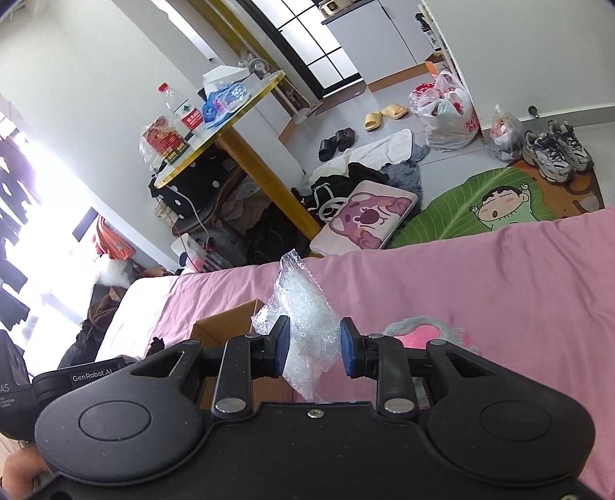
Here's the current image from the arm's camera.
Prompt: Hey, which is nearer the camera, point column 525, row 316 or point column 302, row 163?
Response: Point column 525, row 316

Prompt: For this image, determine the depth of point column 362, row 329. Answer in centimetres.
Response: 35.7 cm

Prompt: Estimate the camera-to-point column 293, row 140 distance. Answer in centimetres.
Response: 244.8 cm

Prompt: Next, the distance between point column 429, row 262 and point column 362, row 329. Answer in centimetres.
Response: 12.3 cm

